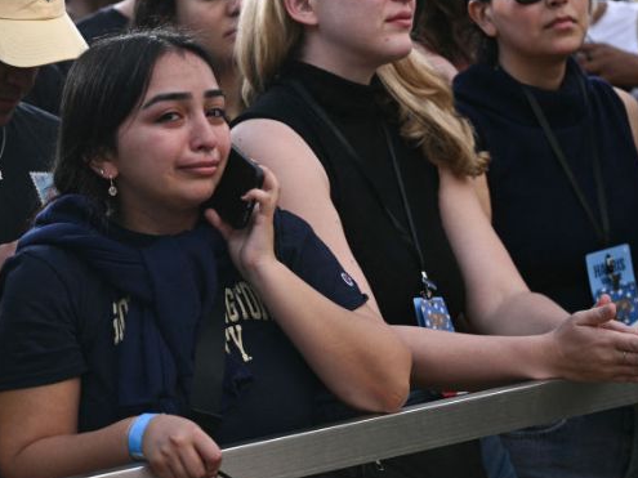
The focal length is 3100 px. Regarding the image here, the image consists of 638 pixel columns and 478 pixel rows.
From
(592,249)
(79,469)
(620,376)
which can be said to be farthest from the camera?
(592,249)

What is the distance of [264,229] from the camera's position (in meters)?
5.70

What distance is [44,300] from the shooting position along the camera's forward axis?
5.33 m

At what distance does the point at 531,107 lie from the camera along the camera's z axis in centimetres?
788

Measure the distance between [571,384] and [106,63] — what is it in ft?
3.69

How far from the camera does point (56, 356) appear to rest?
528cm

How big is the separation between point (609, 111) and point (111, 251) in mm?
2874

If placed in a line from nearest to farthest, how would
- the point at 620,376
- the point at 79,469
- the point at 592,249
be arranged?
1. the point at 79,469
2. the point at 620,376
3. the point at 592,249

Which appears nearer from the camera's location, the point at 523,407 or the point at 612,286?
the point at 523,407

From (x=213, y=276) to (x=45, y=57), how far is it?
106 cm

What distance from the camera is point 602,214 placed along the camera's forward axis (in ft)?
25.2

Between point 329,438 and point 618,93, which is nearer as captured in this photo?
point 329,438

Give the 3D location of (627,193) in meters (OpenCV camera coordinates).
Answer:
(0.77, -0.11, 7.82)

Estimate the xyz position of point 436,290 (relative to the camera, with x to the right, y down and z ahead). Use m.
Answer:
(0.25, 0.11, 6.70)

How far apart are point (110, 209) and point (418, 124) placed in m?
1.26

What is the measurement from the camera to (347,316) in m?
5.67

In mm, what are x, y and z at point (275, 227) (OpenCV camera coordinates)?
(-84, -22, 5950)

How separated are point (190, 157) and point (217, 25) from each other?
2.77 m

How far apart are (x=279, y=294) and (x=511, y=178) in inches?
85.4

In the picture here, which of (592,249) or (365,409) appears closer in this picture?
(365,409)

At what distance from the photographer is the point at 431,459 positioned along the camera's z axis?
5.52 m

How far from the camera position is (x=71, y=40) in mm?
6721

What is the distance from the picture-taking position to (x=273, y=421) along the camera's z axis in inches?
218
